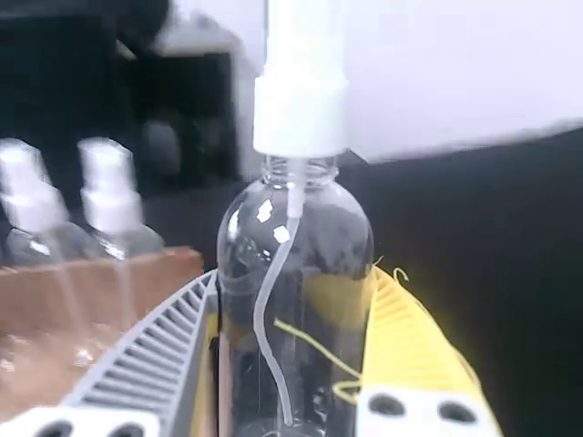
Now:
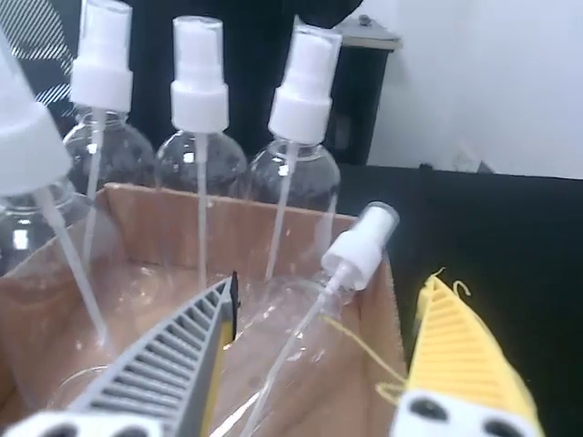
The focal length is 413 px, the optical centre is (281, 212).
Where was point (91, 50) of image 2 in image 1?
out of view
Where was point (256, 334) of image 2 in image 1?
hidden
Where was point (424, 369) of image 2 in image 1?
on the gripper
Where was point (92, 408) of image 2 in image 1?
on the gripper
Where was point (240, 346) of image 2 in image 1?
hidden
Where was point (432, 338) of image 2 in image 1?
on the gripper
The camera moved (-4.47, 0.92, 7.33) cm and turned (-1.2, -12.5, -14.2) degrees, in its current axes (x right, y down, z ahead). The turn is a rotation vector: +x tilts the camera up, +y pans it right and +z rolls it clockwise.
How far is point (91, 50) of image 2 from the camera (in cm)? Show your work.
In image 1: out of view, so can't triangulate
Estimated depth: about 15.7 cm
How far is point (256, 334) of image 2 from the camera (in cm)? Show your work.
In image 1: hidden, so can't triangulate
Estimated depth: about 21.7 cm
